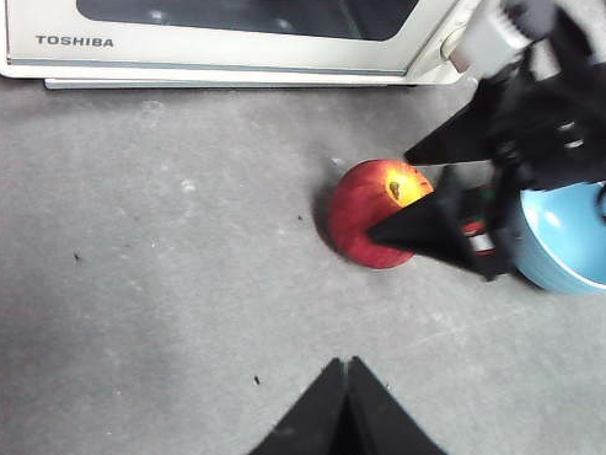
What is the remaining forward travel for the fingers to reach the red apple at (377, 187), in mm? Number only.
249
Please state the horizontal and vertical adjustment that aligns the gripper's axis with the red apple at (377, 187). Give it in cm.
right 1.9; down 2.6
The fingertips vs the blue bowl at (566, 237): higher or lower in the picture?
lower
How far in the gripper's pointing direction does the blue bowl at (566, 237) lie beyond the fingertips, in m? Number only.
0.373
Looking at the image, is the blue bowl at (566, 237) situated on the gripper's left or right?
right
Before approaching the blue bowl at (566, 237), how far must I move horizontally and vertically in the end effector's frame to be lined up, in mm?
right 198; down 107
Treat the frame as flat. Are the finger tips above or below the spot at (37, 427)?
above
